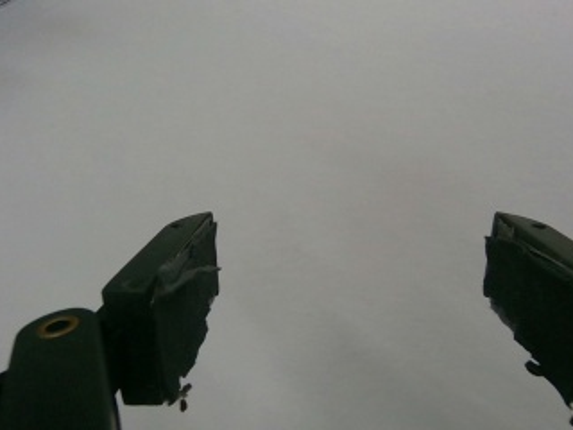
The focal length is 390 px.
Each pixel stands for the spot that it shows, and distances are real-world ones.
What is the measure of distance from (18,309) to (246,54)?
214 mm

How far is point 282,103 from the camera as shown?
257 millimetres

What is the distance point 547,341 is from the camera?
0.239ft

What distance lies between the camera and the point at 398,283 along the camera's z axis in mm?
180

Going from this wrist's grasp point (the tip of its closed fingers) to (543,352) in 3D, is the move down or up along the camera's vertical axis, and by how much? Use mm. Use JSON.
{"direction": "down", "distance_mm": 21}

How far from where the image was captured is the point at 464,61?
0.255 meters

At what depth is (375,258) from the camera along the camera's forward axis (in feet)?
0.618

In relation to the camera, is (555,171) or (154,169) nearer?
(555,171)

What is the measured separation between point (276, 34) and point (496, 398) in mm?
276

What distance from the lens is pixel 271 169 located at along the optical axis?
22.9 cm

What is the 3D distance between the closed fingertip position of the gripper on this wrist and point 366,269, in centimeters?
8.0

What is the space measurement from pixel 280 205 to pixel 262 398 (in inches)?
3.80

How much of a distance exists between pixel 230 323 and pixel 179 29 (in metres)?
0.250

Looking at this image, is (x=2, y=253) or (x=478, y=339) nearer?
(x=478, y=339)

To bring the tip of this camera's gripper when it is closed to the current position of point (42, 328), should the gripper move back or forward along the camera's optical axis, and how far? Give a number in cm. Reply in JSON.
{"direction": "back", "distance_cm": 4.5}

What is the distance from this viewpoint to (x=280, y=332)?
176mm

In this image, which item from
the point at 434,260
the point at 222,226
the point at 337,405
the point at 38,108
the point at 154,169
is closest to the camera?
the point at 337,405

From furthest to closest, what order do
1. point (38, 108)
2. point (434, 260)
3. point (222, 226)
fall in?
point (38, 108) → point (222, 226) → point (434, 260)

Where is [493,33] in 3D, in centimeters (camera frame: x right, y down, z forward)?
(14.9, -13.1, 26.8)

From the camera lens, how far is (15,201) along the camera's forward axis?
0.243 m

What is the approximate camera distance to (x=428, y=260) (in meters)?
0.183

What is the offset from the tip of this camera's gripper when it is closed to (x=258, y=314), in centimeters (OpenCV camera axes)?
(-3.1, 4.0, 7.1)

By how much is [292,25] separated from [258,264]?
8.00 inches

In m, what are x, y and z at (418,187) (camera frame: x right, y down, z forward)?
(0.072, -0.015, 0.207)

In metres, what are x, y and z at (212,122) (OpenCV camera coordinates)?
(-0.047, -0.060, 0.256)

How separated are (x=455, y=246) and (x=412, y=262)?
23mm

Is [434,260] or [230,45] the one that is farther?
[230,45]
